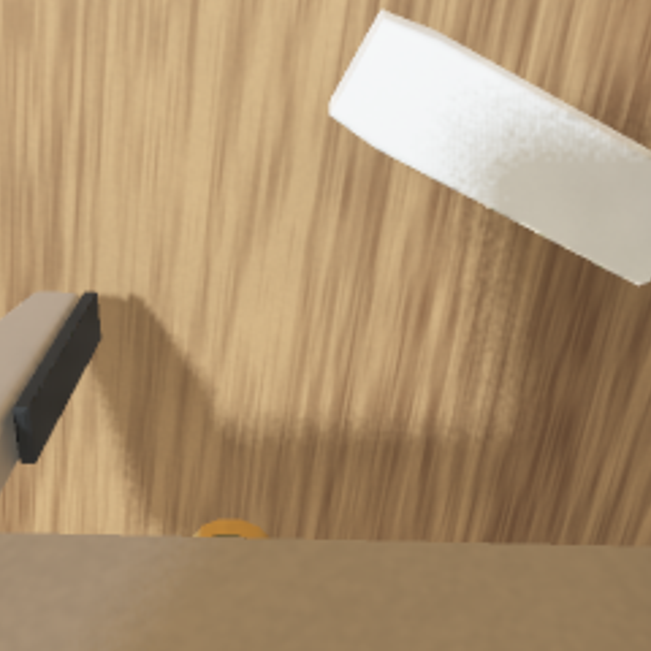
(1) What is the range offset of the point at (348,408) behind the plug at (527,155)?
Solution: Around 1.0 inches
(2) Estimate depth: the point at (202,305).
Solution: Around 4.4 inches
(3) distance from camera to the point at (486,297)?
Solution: Around 4.3 inches
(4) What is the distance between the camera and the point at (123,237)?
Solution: Around 4.2 inches
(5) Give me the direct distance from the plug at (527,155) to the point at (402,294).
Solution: Around 1.0 inches
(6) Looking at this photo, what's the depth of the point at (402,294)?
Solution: Around 4.3 inches
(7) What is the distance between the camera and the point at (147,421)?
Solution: Around 4.7 inches
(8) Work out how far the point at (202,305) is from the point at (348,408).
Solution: Around 0.9 inches
